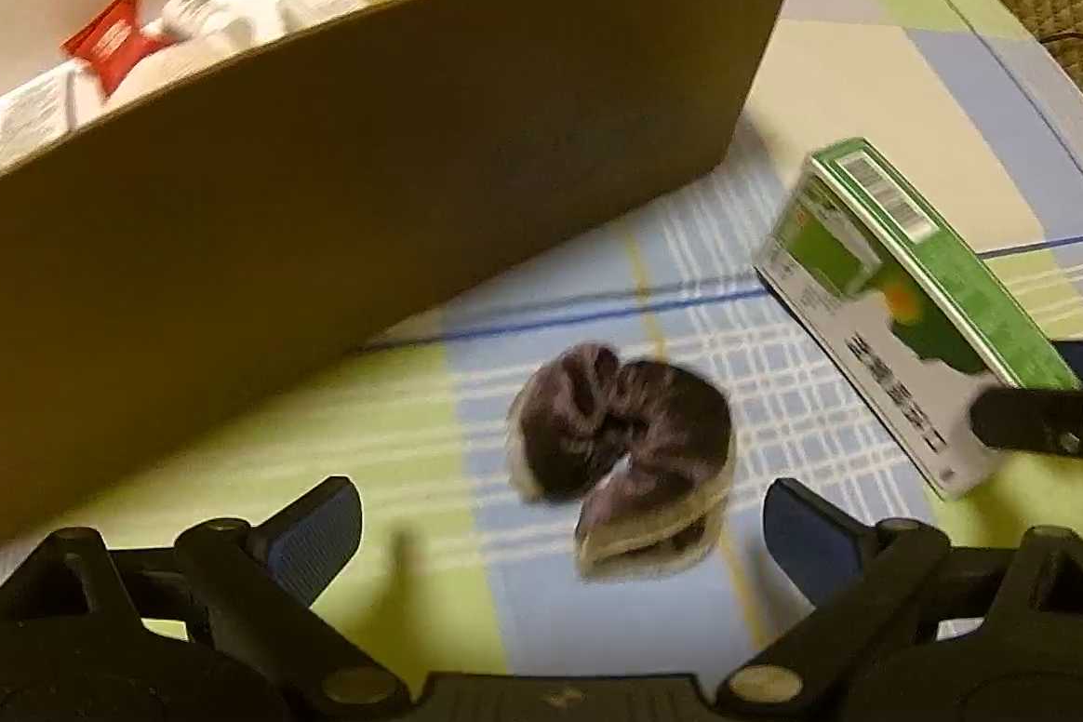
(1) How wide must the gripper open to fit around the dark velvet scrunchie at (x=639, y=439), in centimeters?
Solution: About 6.0 centimeters.
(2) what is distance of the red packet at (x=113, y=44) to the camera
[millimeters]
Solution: It's 254 millimeters away.
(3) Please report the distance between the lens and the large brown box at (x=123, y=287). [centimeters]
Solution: It's about 13.2 centimeters away.
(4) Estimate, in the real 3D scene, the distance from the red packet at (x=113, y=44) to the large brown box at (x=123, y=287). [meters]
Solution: That's roughly 0.204 meters.
